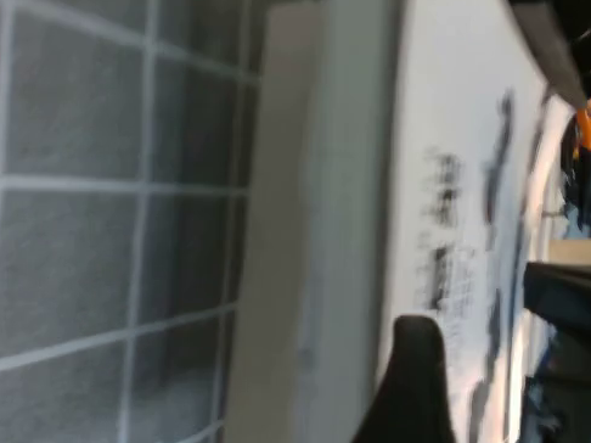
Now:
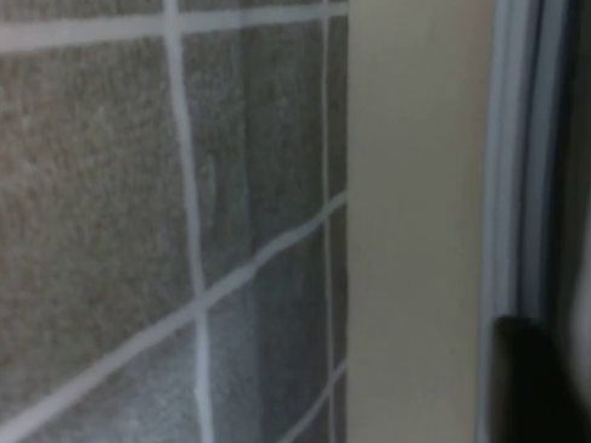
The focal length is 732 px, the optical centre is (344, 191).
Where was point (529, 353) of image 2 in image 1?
on the gripper
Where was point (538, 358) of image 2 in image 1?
on the gripper
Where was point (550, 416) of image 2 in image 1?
on the gripper
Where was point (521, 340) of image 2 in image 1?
on the gripper
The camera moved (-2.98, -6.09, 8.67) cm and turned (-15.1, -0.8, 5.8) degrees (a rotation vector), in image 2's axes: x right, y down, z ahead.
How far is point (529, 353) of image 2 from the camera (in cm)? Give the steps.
In image 1: it moves with the camera, so can't triangulate
Depth by eye ≈ 9.8 cm
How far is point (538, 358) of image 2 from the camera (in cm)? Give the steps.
In image 1: it moves with the camera, so can't triangulate
Depth by eye ≈ 9.6 cm
